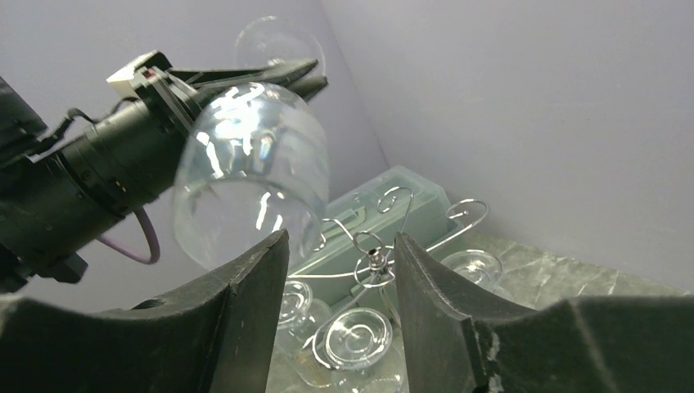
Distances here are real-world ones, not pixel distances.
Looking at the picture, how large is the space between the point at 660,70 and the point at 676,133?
88 mm

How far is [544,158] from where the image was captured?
24.30 inches

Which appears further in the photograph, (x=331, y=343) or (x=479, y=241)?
(x=479, y=241)

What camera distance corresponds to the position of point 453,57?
645mm

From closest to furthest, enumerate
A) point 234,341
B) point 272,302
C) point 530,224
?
point 234,341 < point 272,302 < point 530,224

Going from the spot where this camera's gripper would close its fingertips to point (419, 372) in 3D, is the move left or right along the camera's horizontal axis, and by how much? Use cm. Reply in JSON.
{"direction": "right", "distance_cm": 2.2}

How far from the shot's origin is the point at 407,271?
10.7 cm

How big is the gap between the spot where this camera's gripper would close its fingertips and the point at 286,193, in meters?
0.030

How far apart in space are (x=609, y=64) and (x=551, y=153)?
0.170 meters

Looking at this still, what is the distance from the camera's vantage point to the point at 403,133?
87.7cm

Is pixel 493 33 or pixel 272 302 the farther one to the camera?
pixel 493 33

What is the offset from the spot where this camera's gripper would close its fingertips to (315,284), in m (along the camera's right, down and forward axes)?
(-0.062, 0.142, 0.486)

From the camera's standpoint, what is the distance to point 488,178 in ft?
2.427

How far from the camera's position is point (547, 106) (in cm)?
56.1

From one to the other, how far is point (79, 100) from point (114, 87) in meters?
0.502

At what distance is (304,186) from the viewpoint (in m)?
0.156

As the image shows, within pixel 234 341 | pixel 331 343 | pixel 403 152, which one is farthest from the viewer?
pixel 403 152

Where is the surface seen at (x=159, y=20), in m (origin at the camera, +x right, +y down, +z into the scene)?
(-0.381, -0.342, 0.692)

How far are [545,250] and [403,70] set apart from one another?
1.557 ft

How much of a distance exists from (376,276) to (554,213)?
0.460 m

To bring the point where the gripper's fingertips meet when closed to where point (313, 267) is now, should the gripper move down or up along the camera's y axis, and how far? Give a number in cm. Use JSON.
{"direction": "down", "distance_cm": 10.9}

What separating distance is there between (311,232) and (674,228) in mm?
603

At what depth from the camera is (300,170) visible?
6.23 inches

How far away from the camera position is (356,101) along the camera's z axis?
3.029 ft

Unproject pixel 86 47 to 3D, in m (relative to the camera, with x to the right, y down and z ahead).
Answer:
(-0.489, -0.270, 0.643)

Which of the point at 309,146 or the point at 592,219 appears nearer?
the point at 309,146

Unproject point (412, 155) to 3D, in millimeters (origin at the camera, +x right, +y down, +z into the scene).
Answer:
(149, -101, 902)
